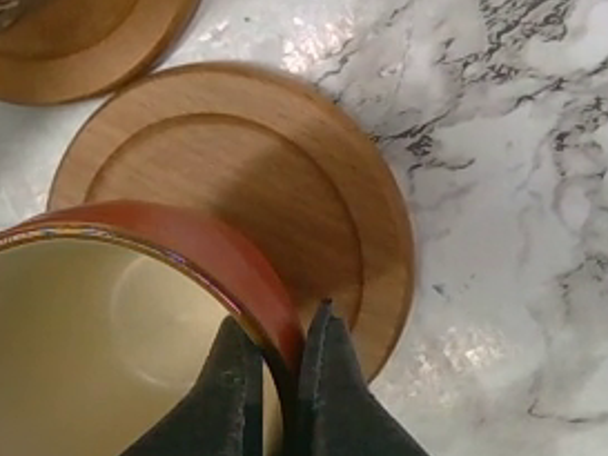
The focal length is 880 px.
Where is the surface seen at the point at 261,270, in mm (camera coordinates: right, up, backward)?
(-7, -7, -142)

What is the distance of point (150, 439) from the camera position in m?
0.10

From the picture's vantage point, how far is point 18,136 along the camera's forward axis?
0.22 m

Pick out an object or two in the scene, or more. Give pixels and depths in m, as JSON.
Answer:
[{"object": "small copper-orange cup", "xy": [59, 357], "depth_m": 0.166}, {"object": "bare tan coaster", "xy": [281, 181], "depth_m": 0.197}]

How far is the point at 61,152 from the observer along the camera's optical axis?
216mm

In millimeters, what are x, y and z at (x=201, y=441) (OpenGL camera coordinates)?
(-11, -23, -93)

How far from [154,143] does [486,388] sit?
95 mm

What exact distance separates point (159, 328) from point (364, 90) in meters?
0.07

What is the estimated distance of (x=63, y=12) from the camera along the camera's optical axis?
0.20 m

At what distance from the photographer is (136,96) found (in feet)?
0.66

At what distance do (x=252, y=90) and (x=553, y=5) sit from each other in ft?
0.22

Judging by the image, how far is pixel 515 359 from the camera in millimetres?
198

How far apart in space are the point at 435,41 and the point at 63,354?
0.327 ft

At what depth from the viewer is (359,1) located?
0.19 metres

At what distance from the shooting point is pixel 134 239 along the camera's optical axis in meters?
0.13
